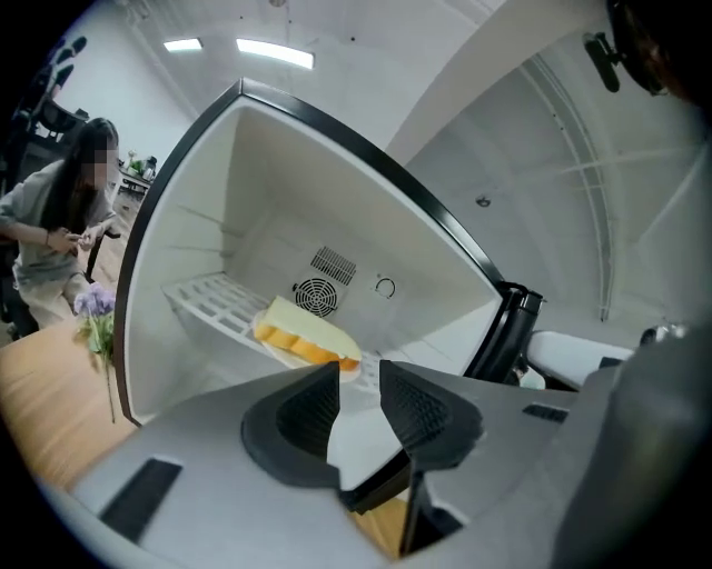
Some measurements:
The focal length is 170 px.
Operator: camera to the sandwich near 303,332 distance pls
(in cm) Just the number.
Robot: 16.4
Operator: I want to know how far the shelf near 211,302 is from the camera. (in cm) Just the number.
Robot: 15.9
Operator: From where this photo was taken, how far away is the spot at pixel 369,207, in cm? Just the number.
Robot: 17.2
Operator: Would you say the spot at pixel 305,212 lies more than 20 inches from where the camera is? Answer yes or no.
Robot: No.
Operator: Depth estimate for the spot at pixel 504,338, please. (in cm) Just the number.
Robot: 16.6
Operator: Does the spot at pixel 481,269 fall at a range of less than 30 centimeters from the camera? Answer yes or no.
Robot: Yes.
